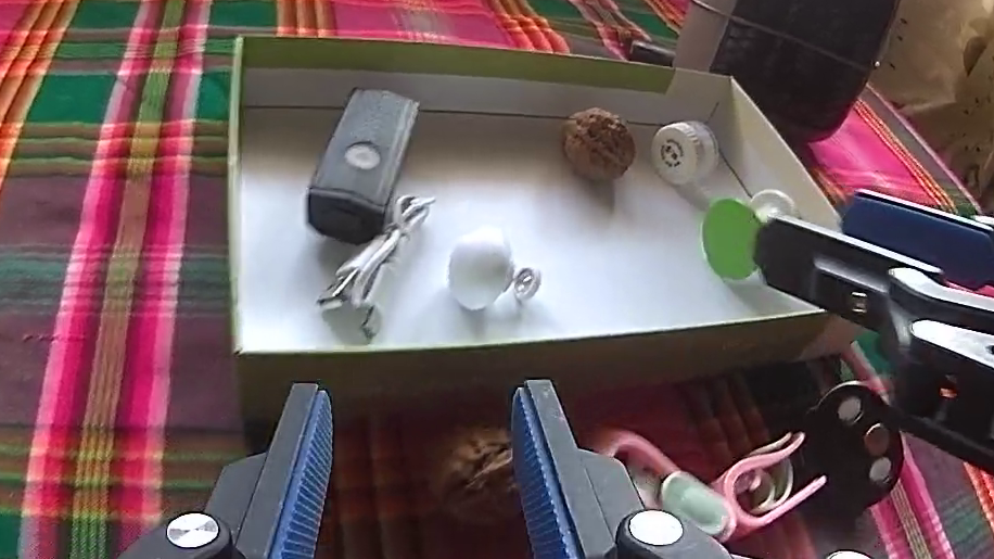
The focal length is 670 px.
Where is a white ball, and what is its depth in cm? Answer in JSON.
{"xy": [483, 269], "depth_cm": 20.6}
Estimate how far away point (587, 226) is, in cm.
26.0
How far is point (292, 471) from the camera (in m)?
0.090
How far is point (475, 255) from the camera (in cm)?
20.7
